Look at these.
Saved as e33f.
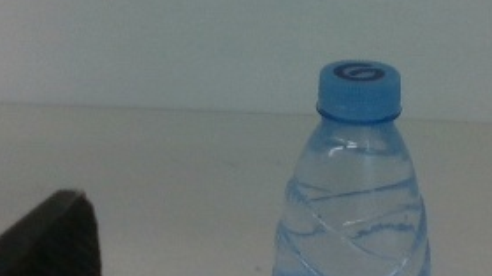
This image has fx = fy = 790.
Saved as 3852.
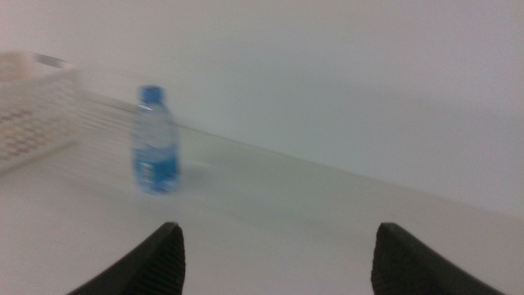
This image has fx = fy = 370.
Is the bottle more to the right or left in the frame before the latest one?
Right.
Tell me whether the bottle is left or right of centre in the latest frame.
Left.
